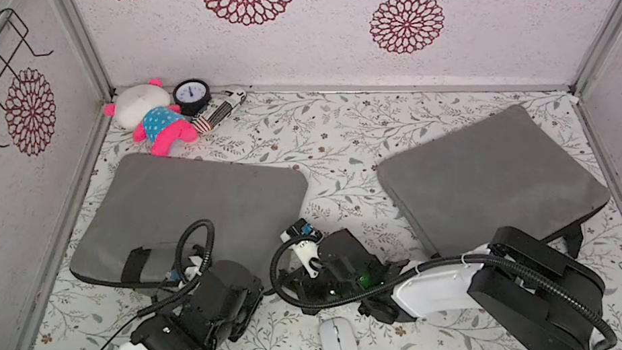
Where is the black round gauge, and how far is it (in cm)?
(193, 95), 119.6 cm
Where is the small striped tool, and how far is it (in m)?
(202, 123), 1.125 m
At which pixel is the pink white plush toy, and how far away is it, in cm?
(148, 108), 110.9 cm
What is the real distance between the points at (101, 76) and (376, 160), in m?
0.69
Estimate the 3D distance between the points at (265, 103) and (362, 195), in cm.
34.4
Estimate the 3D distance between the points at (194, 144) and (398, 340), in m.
0.60
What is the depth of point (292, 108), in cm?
120.0
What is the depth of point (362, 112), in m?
1.20
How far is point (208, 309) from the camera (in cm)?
63.4
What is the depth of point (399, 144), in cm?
113.8
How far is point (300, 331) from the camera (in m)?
0.87
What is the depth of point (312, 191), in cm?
105.2
